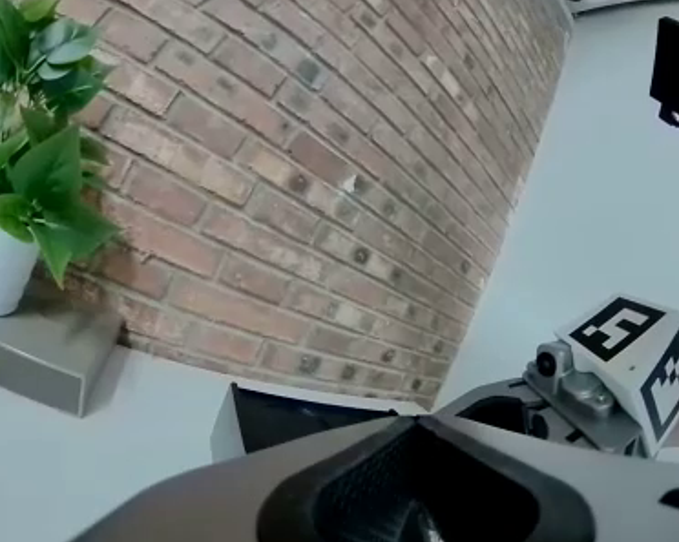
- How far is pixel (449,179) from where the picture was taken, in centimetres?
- 62.0 centimetres.
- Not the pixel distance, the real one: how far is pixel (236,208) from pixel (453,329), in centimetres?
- 62.2 centimetres.
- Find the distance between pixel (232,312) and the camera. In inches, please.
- 18.2 inches.
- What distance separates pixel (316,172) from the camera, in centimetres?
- 48.1 centimetres.
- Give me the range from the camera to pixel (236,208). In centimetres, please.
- 43.8 centimetres.
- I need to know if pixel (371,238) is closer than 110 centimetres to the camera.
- Yes.
